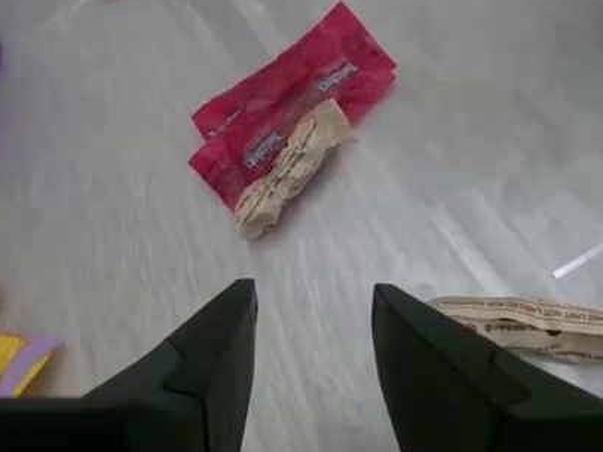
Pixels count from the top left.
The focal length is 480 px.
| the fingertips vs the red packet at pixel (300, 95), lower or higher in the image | lower |
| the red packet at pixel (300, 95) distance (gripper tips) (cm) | 17 |
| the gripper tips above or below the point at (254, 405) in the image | above |
